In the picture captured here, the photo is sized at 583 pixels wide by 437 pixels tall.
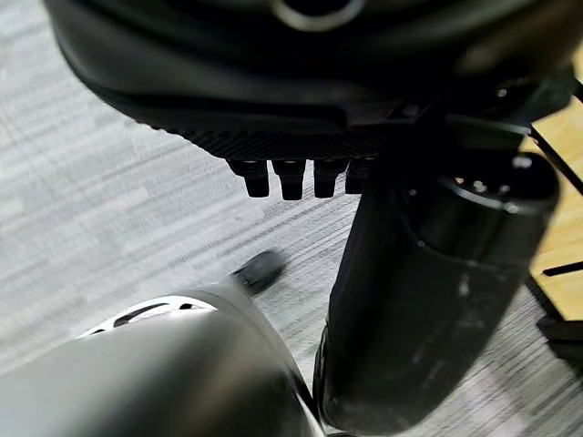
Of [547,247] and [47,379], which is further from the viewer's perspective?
[547,247]

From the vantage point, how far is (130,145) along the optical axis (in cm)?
71.1

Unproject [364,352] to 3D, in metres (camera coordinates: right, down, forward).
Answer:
(0.014, 0.029, 0.065)

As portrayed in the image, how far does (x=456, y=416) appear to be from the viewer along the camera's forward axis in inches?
22.01

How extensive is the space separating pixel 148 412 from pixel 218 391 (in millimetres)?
23

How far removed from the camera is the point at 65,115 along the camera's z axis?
29.11 inches

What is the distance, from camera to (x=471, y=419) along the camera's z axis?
1.832 ft

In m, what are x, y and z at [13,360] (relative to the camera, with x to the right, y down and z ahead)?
(-0.595, 0.269, 0.544)

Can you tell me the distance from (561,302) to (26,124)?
4.428ft

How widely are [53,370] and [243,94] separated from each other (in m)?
0.146

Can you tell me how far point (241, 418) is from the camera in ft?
0.334

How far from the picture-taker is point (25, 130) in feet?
2.357

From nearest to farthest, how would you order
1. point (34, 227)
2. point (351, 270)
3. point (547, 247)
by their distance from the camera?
point (351, 270), point (547, 247), point (34, 227)

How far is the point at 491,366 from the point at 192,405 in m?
0.695

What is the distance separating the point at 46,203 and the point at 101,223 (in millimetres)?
151

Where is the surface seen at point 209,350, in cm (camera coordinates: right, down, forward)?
(-3.1, 3.8, 8.7)

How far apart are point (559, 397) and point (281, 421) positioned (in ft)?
2.602

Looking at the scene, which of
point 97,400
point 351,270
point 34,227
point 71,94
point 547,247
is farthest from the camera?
point 71,94

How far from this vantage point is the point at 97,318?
575 millimetres

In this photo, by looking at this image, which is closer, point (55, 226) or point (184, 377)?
point (184, 377)

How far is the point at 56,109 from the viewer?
745 millimetres

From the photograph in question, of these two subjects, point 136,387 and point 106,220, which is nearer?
point 136,387

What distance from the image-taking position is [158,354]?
115mm
